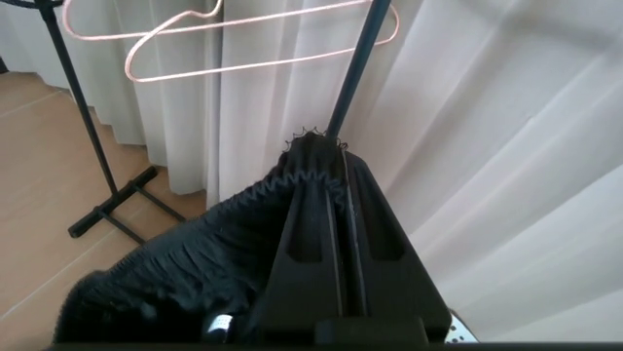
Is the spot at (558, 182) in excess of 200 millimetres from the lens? yes
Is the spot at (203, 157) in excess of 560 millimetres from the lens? yes
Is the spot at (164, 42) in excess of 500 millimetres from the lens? yes
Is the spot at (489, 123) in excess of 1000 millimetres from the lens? no
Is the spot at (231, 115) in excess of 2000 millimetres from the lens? no
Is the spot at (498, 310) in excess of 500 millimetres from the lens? yes
